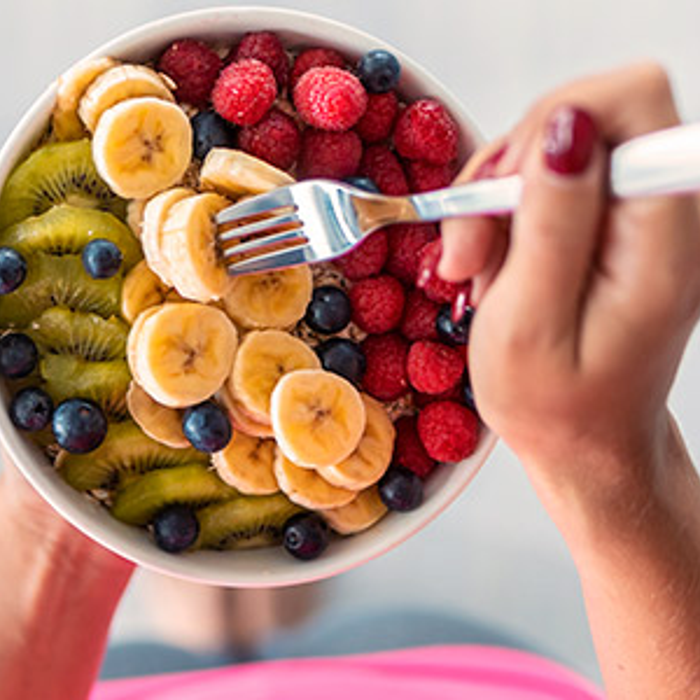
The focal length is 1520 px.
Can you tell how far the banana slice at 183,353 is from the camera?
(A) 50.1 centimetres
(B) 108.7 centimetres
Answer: (A)
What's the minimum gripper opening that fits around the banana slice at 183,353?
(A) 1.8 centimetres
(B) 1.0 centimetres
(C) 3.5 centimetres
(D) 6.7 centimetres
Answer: (C)
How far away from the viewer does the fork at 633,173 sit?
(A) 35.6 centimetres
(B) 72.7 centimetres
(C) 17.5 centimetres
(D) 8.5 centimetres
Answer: (A)
